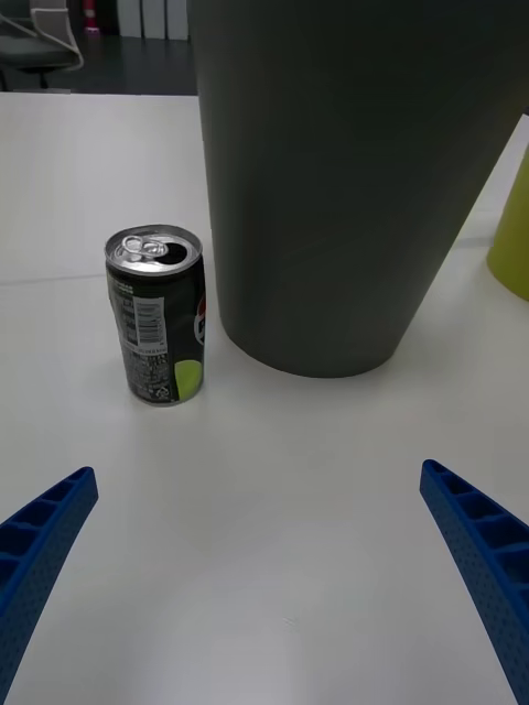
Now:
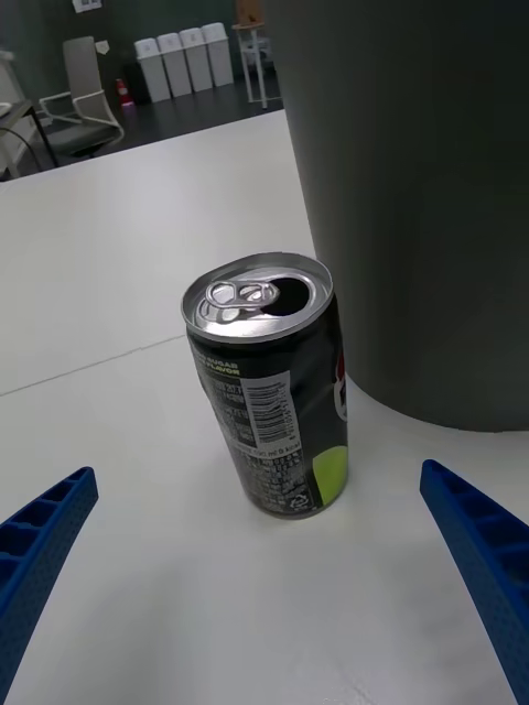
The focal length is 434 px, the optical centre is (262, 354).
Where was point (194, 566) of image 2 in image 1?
[83, 425]
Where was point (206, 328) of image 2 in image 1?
[118, 263]
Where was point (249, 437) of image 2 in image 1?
[134, 338]
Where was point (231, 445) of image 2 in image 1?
[123, 344]
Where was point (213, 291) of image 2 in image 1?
[127, 241]
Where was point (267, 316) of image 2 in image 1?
[157, 263]
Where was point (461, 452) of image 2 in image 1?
[279, 385]
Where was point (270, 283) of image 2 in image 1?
[164, 244]
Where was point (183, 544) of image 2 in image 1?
[78, 411]
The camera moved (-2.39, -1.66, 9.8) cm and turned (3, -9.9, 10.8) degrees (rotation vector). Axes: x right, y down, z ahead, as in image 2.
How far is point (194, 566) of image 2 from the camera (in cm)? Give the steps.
Match in image 1: (83, 425)
Lens distortion: small
With the camera's turn undone = (83, 425) rotated by (-3, 9.9, -10.8) degrees = (181, 469)
Disparity in y = 469 - 566 = -97 px
Pixels from centre = 469 - 354 = 115 px
Depth = (focal length * move down - pixels from centre * move ahead) / disparity = (434 * (-1.66) - 115 * 9.8) / (-97) = (-720.44 - 1127) / (-97) = -1847.44 / (-97) = 19.0 cm
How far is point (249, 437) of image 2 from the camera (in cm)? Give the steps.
Match in image 1: (134, 338)
Lens distortion: small
With the camera's turn undone = (134, 338) rotated by (-3, 9.9, -10.8) degrees = (213, 377)
Disparity in y = 377 - 437 = -60 px
Pixels from centre = 377 - 354 = 23 px
Depth = (focal length * move down - pixels from centre * move ahead) / disparity = (434 * (-1.66) - 23 * 9.8) / (-60) = (-720.44 - 225.4) / (-60) = -945.84 / (-60) = 15.8 cm
